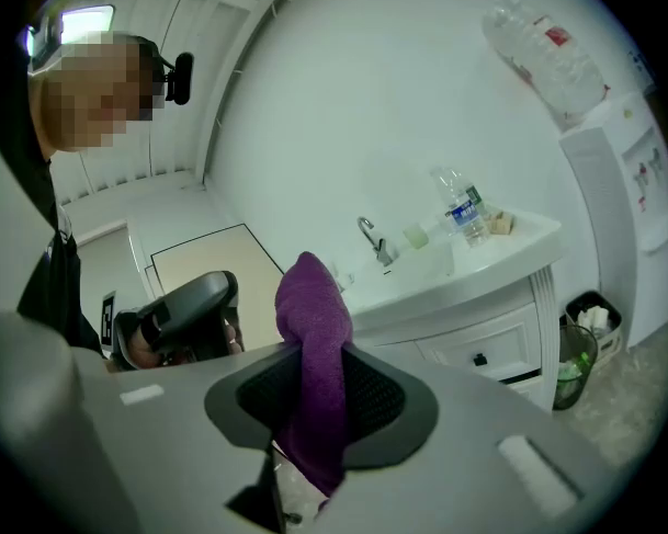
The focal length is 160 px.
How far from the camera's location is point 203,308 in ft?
0.39

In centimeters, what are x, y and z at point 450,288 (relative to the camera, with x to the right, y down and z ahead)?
(20.2, 3.9, 25.5)

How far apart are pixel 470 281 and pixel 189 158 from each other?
261.0 cm

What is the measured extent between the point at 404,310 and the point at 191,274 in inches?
55.03

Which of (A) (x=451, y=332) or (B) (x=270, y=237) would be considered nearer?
(A) (x=451, y=332)

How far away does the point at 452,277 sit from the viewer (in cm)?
25.6

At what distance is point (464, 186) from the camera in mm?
460

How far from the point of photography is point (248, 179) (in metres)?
1.23

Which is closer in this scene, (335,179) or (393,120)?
(393,120)

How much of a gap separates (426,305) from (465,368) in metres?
0.27

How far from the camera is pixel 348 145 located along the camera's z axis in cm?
70.7

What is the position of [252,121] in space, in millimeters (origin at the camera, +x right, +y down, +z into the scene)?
(-636, -1150, 960)

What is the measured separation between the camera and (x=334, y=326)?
0.336 feet

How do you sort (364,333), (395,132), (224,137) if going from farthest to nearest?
(224,137), (395,132), (364,333)

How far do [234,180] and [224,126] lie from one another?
0.62m

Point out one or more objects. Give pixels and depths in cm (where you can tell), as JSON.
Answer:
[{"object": "cloth", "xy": [315, 345], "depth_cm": 9.7}, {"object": "cabinet", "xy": [496, 333]}]

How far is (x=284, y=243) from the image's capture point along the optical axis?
4.087 feet

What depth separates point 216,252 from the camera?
1.21m
